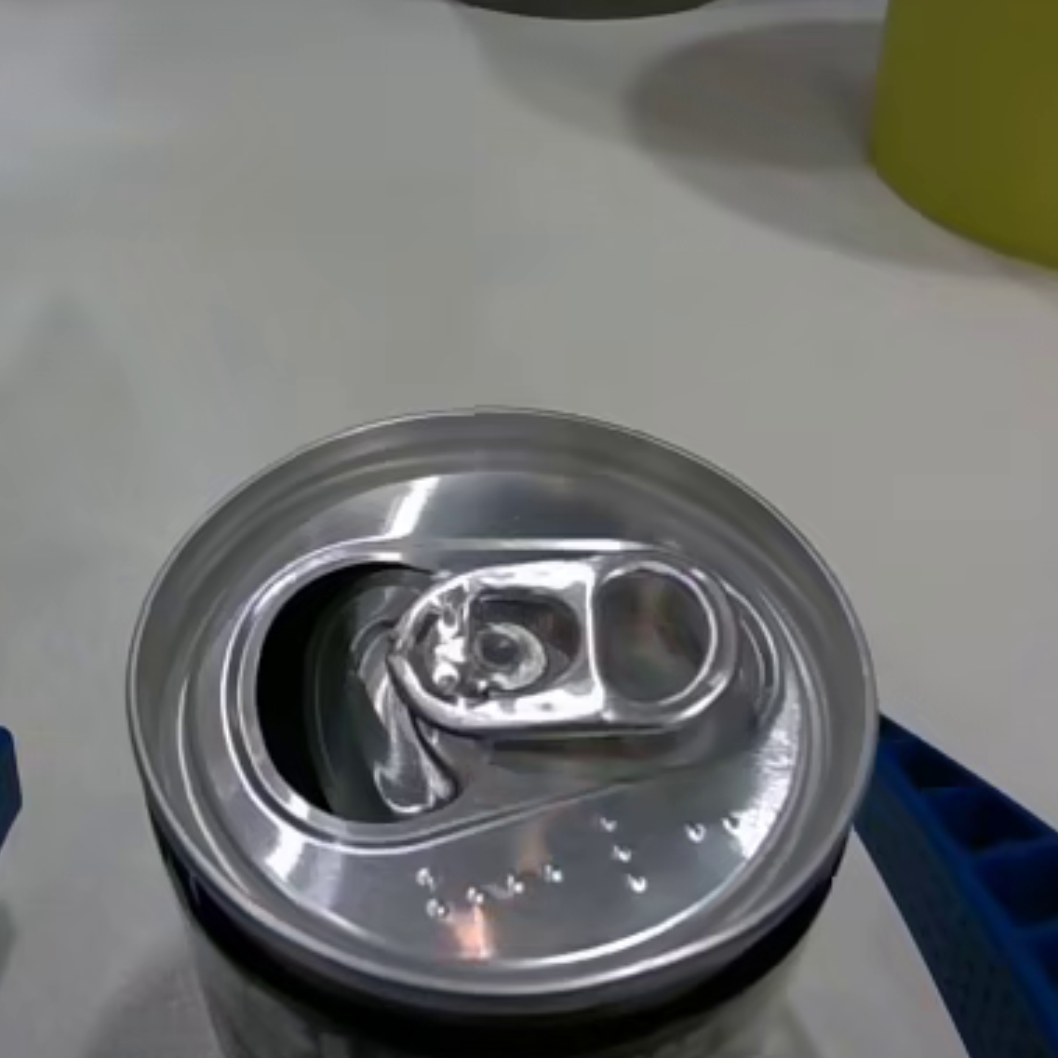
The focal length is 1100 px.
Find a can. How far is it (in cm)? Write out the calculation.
Pixel: (487, 841)
Edge pixels: (168, 866), (836, 866)
Span in pixels = 836 - 168 = 668 px
Physical span ≈ 4.2 cm
Distance = focal length * physical span / span in pixels = 1100 * 4.2 / 668 = 6.9 cm
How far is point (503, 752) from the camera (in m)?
0.074
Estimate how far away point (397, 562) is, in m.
0.087
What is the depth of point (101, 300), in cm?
31.4
